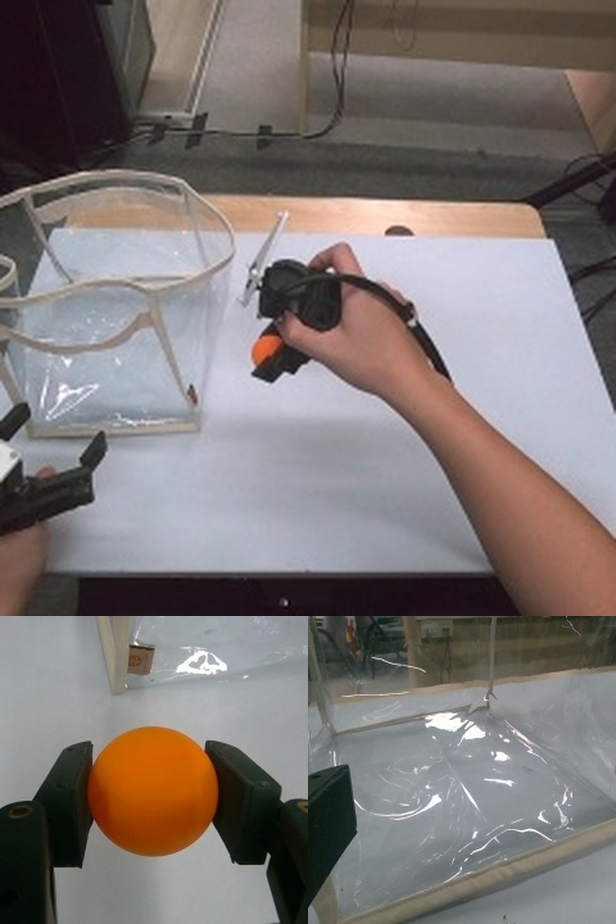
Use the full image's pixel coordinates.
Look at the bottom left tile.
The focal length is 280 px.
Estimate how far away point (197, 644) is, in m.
0.240
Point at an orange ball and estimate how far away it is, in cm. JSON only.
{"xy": [151, 791], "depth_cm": 8.6}
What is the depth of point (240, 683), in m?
0.233
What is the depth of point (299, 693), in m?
0.227
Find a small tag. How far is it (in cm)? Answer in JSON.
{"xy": [138, 656], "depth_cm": 19.2}
